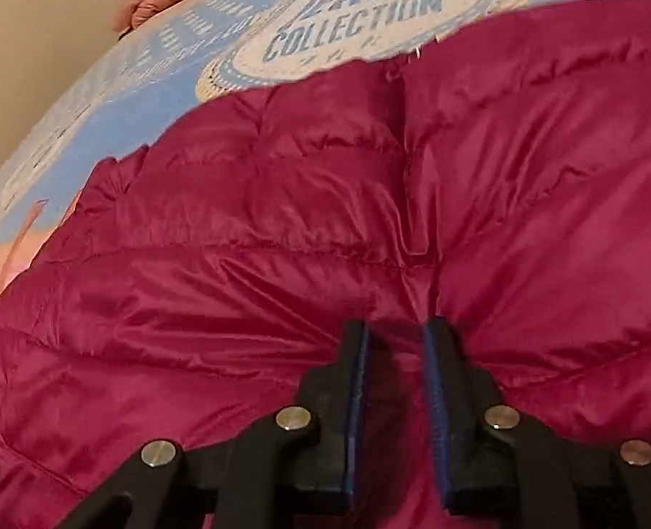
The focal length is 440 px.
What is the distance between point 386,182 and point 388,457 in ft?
0.268

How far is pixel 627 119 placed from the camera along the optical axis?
9.7 centimetres

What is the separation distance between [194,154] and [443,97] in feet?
0.362

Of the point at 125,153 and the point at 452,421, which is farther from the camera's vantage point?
the point at 125,153

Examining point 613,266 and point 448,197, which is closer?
point 613,266

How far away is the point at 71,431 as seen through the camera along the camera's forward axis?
0.140 m

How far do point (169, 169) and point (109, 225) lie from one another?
4.0 cm

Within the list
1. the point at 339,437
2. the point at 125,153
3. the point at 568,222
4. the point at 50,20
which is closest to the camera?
the point at 339,437

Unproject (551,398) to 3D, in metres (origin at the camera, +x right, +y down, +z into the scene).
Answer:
(0.050, 0.032, 0.090)

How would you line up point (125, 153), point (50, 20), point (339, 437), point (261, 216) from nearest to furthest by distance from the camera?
point (339, 437) → point (261, 216) → point (125, 153) → point (50, 20)

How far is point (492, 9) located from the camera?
256 mm

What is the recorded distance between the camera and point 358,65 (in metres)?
0.172

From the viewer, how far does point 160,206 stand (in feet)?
0.579

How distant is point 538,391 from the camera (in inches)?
3.64

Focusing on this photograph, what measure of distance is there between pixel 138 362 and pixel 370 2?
35.1 centimetres

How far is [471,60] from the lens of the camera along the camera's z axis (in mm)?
135

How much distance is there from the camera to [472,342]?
0.348 feet

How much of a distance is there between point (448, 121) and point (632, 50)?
68mm

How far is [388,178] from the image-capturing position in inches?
5.47

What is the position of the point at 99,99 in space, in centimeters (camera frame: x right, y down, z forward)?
(-37.4, -25.1, 62.1)

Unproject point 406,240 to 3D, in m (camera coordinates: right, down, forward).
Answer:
(0.023, -0.007, 0.129)

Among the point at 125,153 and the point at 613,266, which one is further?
the point at 125,153

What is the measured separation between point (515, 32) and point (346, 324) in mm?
113
